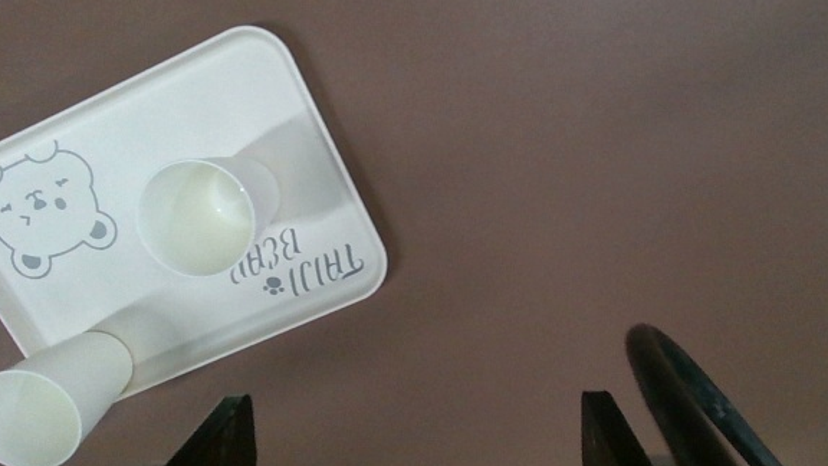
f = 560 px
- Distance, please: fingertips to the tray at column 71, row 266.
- My estimate: 40.3 cm.
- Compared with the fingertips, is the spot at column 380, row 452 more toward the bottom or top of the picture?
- The spot at column 380, row 452 is closer to the bottom edge than the fingertips.
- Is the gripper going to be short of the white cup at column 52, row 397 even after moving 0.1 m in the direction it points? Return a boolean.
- True
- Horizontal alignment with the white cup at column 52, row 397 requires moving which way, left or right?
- Pretty sure it's left.
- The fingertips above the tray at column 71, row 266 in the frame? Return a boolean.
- False.
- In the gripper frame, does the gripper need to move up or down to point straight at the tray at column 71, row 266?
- It's down.
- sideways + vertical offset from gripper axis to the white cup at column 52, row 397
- You'd move 26.5 cm left and 10.3 cm down.
